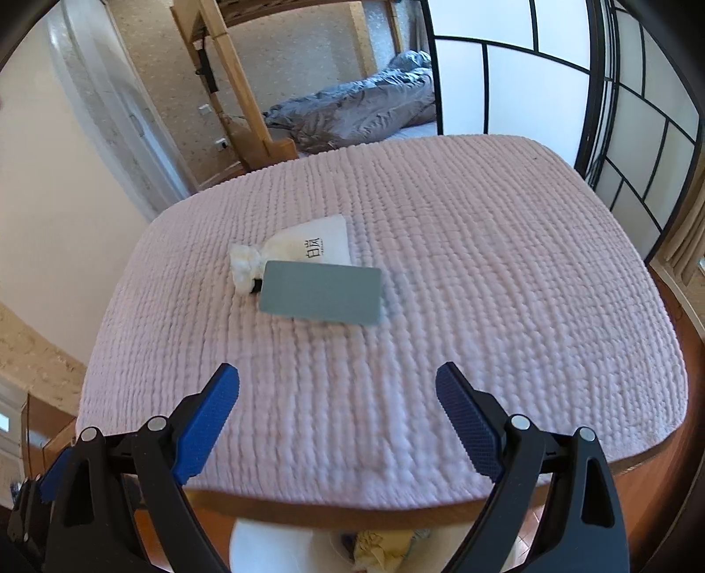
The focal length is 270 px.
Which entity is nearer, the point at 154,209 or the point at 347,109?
the point at 154,209

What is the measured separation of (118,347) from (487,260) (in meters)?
0.402

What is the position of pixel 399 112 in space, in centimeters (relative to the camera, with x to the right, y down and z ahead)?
(31.3, -95.0, 113.9)

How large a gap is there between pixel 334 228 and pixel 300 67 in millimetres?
2746

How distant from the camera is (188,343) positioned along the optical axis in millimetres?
221

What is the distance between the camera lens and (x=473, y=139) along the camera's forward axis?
310 mm

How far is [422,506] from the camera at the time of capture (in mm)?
118

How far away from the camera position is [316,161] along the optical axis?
34.6 cm

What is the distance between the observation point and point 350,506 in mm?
129

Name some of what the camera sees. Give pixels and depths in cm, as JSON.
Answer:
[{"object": "white drawstring pouch", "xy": [309, 247], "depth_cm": 21.3}, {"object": "flat teal box", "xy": [320, 293], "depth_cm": 18.6}, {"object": "pink quilted table cover", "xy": [441, 309], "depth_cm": 18.5}]

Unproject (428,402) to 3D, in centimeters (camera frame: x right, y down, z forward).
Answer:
(5.5, 6.5, 15.2)

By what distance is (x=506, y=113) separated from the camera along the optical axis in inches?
30.52

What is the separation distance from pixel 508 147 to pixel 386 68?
289.7 cm

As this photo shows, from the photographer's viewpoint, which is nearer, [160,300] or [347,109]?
[160,300]

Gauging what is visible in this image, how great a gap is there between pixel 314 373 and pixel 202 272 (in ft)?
0.585

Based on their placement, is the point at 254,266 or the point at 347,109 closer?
the point at 254,266

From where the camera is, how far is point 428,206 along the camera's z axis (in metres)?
0.247

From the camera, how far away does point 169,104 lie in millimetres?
1528
